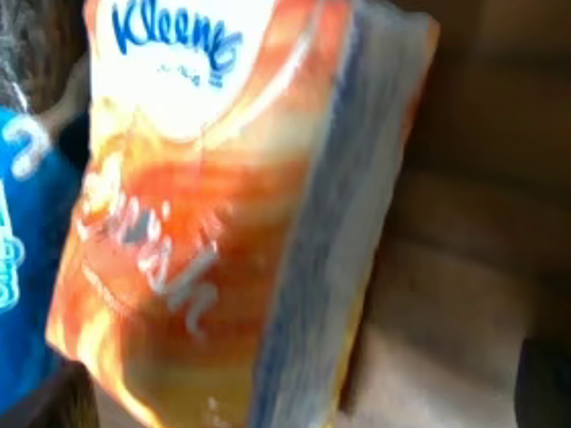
Estimate the true distance between point 117,76 and point 329,84. Answer in m. Number only.

0.035

Out of point 329,84 and point 310,394, which is closer in?

point 329,84

Estimate the real-world distance between point 447,376 and point 62,229. Answer in m. Number only.

0.074

